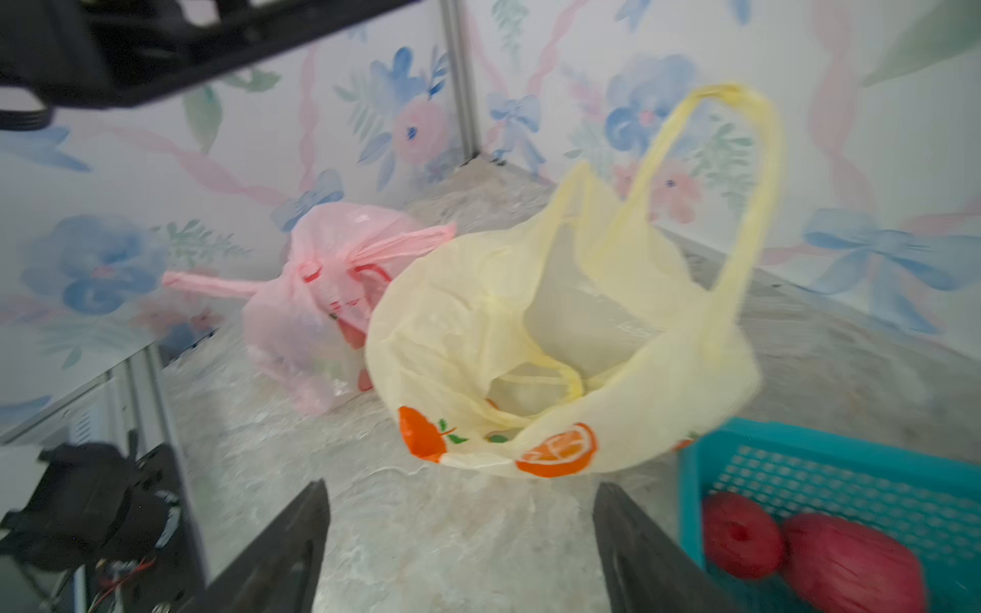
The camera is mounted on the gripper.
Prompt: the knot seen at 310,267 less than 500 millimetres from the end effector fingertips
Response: yes

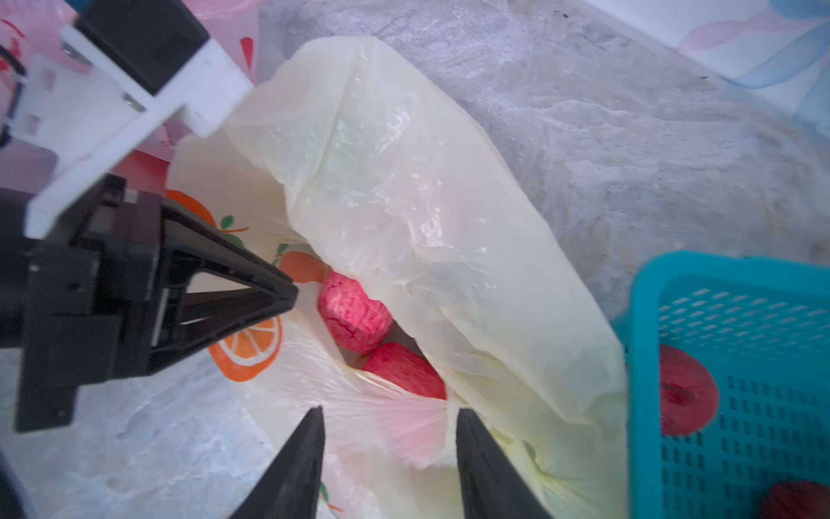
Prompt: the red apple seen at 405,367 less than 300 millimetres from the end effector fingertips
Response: yes

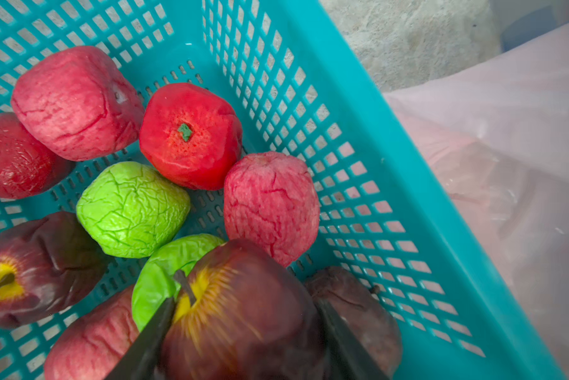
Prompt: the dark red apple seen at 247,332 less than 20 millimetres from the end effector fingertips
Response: no

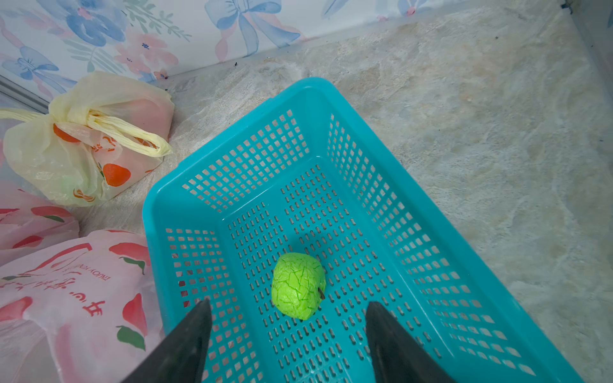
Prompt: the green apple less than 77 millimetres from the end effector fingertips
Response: no

